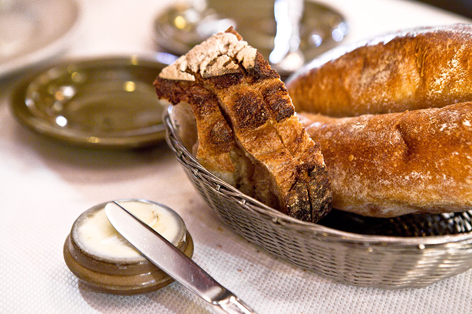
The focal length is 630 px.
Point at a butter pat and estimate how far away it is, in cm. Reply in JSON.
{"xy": [113, 242], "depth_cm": 38.0}
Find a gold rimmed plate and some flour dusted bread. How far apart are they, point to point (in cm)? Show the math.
Gold rimmed plate: at (94, 102), depth: about 58.3 cm
Flour dusted bread: at (248, 126), depth: about 39.2 cm
Difference in the image plane: about 14.3 cm
Depth difference = 58.3 - 39.2 = 19.1 cm
Straight-line distance = sqrt(difference in the image plane^2 + depth difference^2) = sqrt(14.3^2 + 19.1^2) = 23.9 cm
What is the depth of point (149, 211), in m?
0.406
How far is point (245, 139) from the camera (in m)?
0.395
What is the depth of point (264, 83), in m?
0.394
